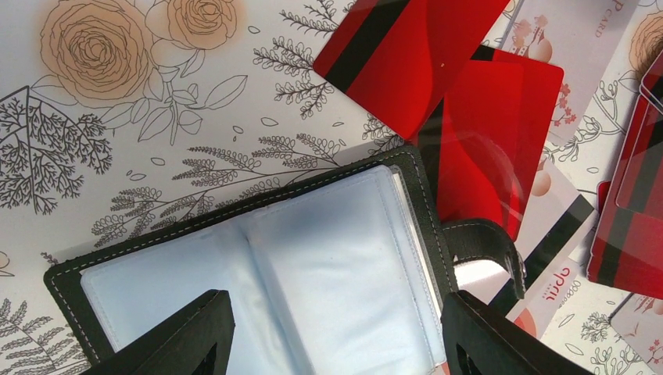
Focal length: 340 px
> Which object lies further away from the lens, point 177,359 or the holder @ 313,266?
the holder @ 313,266
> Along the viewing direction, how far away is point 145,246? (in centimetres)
13.3 centimetres
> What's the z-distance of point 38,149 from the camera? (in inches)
5.1 inches
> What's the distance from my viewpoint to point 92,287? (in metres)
0.127 metres
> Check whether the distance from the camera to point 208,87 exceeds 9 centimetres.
yes
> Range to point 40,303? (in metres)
0.135 metres
